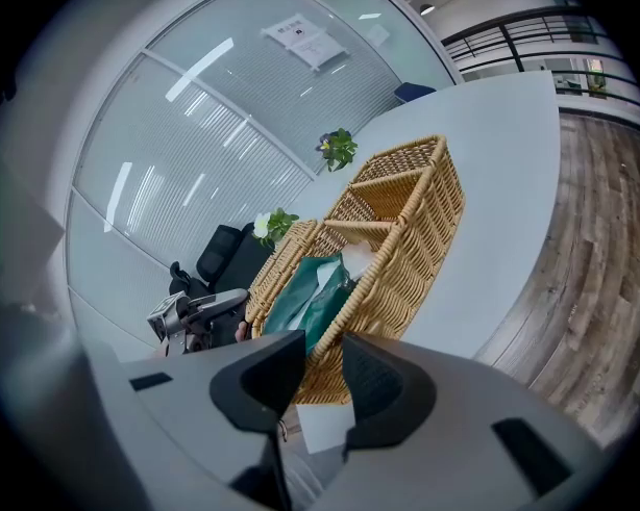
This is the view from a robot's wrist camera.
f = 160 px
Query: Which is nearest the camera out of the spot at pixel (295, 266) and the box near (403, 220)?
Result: the box near (403, 220)
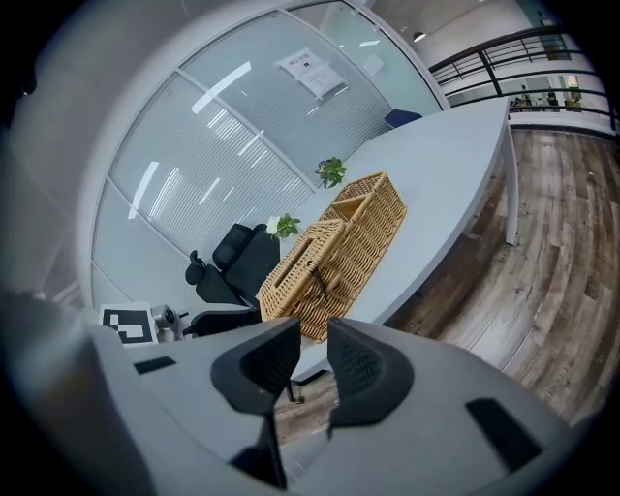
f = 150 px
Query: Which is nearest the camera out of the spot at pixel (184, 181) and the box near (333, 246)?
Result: the box near (333, 246)
